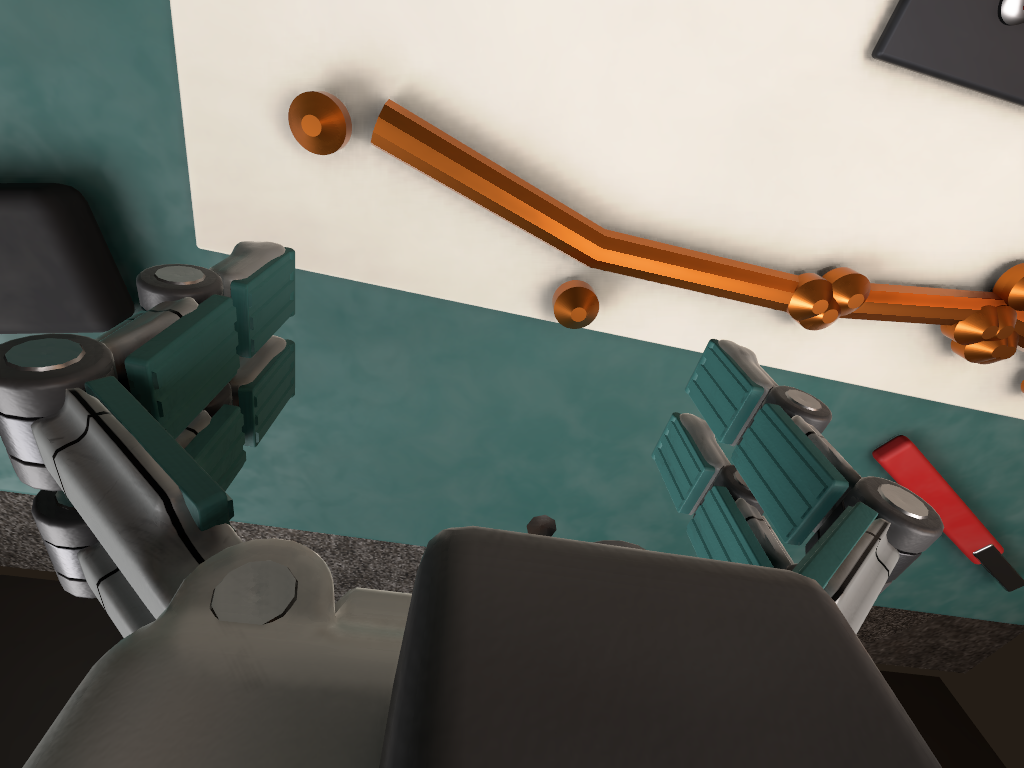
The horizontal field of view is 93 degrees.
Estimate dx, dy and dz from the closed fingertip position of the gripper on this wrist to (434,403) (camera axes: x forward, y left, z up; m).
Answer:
(0.237, 0.058, -0.021)

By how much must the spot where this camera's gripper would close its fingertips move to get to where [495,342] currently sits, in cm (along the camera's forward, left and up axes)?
(20.9, 0.8, 2.5)

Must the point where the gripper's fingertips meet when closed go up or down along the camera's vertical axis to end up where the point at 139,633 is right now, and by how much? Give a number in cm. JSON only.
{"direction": "down", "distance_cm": 2.8}

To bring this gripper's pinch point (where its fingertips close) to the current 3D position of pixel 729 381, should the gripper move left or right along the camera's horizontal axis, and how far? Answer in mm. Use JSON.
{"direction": "right", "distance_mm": 64}

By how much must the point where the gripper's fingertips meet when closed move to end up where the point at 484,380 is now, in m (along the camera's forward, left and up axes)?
(0.226, 0.017, -0.003)

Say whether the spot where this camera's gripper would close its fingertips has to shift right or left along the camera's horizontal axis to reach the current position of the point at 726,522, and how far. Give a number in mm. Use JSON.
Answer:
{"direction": "right", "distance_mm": 59}

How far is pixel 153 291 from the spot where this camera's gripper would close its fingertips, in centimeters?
8.7

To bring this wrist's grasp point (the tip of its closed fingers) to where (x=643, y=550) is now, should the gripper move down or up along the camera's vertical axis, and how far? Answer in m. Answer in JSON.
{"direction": "down", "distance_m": 0.018}

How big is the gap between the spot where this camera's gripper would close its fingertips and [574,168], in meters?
0.193

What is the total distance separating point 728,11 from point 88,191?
382 millimetres

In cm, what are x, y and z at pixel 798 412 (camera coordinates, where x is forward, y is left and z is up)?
(11.6, -6.9, -0.7)

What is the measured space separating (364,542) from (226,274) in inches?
66.00

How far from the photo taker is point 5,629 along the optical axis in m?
1.533

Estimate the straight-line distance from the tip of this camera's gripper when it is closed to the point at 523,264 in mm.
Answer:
188

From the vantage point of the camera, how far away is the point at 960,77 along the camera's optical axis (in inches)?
10.34

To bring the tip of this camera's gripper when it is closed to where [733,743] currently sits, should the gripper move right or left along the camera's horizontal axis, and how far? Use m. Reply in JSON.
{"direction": "right", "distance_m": 0.016}

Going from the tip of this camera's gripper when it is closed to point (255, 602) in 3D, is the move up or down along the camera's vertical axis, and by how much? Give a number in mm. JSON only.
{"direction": "down", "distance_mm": 27}

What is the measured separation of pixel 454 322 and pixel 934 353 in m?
0.364

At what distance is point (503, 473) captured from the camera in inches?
16.87

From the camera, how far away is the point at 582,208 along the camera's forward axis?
304 millimetres
